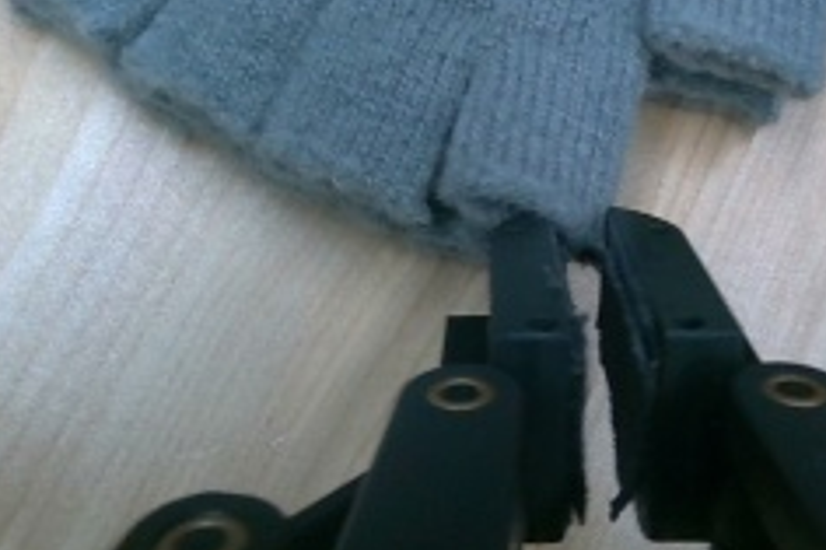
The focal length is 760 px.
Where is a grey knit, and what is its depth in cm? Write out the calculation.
Location: (411, 29)
Edges: (113, 59), (824, 59)
Size in the image = 824 − 113 = 711 px
True size ≈ 10.9 cm
Distance = focal length × true size / size in the image = 760 × 10.9 / 711 = 11.7 cm
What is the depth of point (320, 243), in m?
0.12
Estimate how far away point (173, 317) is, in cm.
11.2
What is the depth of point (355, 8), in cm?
11.5
